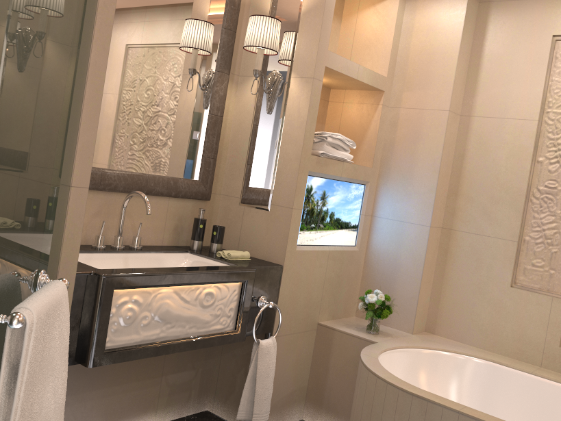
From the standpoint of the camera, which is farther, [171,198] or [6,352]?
[171,198]

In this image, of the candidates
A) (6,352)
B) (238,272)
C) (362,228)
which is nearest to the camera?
(6,352)

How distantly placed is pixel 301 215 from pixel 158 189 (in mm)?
704

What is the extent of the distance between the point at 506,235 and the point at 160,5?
209cm

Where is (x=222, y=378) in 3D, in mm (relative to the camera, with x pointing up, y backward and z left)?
(-874, -3181, 299)

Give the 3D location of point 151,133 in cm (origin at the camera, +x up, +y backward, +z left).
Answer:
(36, -281, 60)

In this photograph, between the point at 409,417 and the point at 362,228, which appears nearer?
the point at 409,417

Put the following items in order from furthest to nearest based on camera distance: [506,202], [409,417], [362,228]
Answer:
[362,228] → [506,202] → [409,417]

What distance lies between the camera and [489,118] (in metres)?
3.30

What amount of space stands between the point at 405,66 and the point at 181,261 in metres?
1.69

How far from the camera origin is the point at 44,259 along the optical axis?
6.73ft

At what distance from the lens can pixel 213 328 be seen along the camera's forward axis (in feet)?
8.58

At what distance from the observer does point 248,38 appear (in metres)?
2.89

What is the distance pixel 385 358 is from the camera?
2.94 meters

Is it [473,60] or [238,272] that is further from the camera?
[473,60]

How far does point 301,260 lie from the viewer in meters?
3.08

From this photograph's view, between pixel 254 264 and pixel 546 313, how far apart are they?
1499 millimetres

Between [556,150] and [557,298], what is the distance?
745mm

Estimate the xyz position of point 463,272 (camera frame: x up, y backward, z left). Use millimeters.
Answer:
(-342, -3346, -1004)

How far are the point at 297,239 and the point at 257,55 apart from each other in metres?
0.93

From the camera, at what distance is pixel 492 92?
130 inches

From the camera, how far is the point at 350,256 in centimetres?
344

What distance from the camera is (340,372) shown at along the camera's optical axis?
10.4 feet
